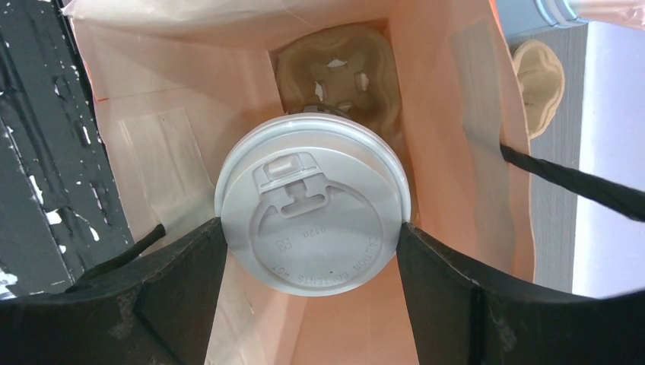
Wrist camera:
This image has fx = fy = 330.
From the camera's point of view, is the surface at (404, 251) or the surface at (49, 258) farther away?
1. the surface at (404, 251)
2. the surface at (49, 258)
2.
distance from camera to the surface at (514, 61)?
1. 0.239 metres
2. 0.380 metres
2.
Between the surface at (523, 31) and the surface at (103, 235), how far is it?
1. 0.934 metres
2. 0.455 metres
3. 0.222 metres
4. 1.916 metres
2.
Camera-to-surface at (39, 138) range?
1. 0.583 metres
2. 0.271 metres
2.
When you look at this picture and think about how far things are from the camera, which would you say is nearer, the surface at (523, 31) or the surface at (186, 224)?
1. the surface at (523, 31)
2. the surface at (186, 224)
2.
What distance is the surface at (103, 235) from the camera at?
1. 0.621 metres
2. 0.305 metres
2.
